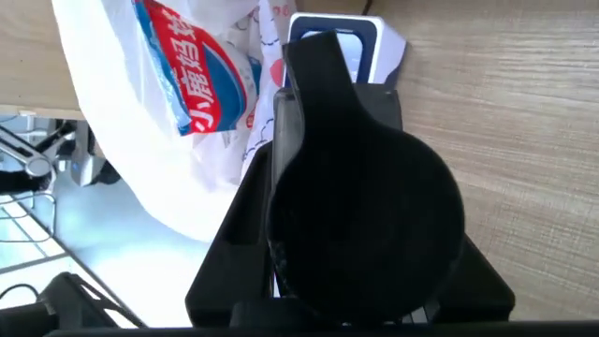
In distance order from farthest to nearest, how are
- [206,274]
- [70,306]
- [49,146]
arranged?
[49,146]
[70,306]
[206,274]

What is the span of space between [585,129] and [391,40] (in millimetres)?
156

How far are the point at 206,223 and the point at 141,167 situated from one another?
0.090 m

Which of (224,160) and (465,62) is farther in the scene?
(224,160)

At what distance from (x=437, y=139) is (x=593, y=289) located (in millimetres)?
155

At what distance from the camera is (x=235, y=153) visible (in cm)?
39.1

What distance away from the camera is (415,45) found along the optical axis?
28.1 cm

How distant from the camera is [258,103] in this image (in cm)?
30.1

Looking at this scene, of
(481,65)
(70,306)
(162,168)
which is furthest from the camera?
(70,306)

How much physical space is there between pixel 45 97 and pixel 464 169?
2.352 feet

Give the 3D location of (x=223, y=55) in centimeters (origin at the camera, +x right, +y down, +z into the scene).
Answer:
(-8.3, -12.5, 34.1)

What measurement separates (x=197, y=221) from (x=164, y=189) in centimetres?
5.1

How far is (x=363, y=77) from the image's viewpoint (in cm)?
24.2

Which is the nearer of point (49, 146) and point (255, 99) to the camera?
point (255, 99)

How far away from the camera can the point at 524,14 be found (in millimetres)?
236

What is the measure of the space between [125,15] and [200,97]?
92mm

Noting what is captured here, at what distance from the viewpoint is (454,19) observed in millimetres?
263

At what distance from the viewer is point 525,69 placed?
23.7cm

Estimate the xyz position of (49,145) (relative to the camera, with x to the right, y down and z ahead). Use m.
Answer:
(-1.400, -0.125, 1.707)

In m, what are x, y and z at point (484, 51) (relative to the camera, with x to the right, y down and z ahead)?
(0.156, -0.097, 0.252)

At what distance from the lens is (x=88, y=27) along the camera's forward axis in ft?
0.852

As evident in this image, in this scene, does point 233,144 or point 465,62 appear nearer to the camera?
point 465,62

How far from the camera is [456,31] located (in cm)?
26.3
